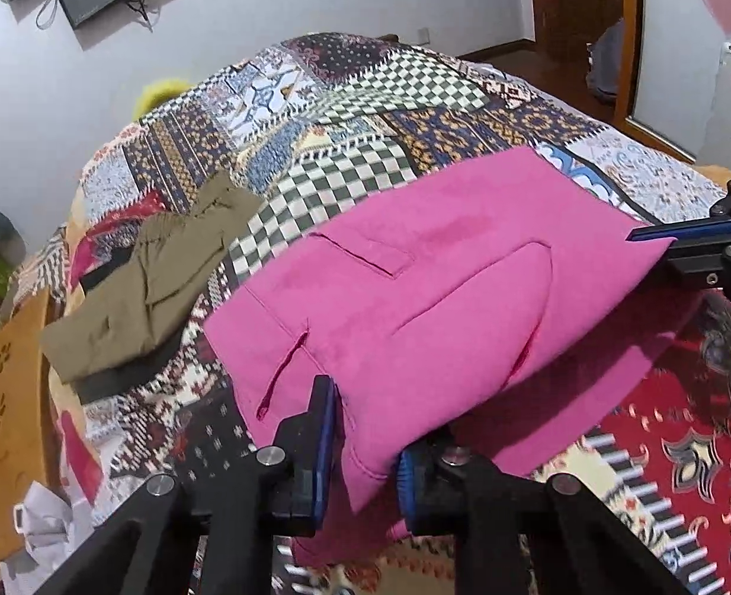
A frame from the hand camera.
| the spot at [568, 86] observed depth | 142.2 centimeters |
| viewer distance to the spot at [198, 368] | 25.9 centimeters |
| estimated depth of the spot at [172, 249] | 39.5 centimeters |
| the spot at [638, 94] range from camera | 91.1 centimeters |
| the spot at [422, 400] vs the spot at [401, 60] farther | The spot at [401, 60] |
